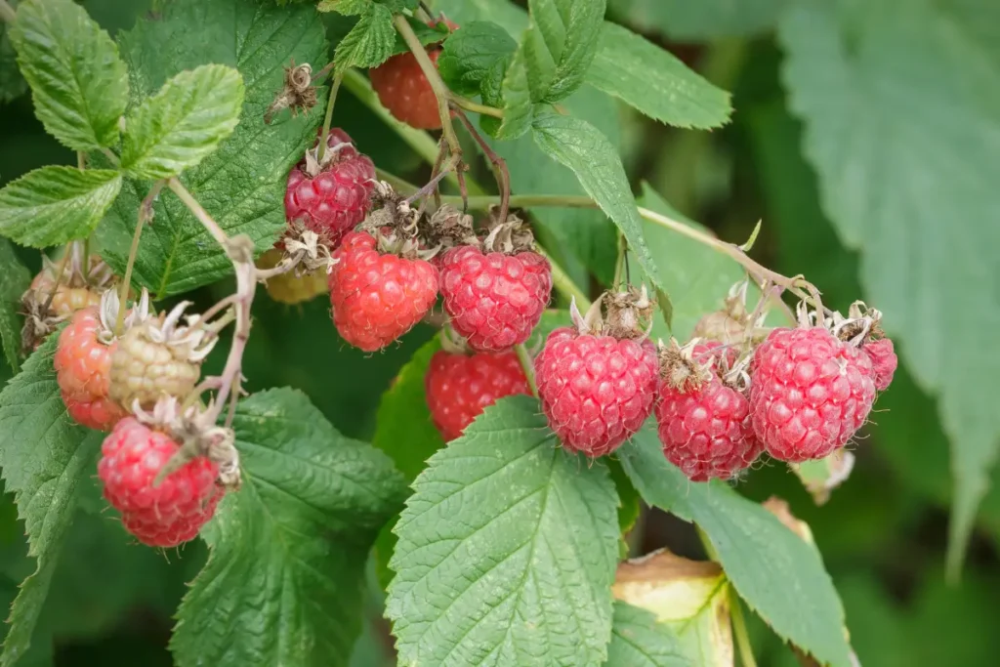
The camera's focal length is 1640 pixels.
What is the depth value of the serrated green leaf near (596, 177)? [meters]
0.235 m

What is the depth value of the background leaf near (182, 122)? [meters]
0.218 m

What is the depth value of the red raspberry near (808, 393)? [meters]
0.230 m

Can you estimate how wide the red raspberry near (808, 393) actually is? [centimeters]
1.8 cm

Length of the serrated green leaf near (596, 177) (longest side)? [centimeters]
3.0 cm

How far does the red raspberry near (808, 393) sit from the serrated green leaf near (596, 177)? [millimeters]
43 mm

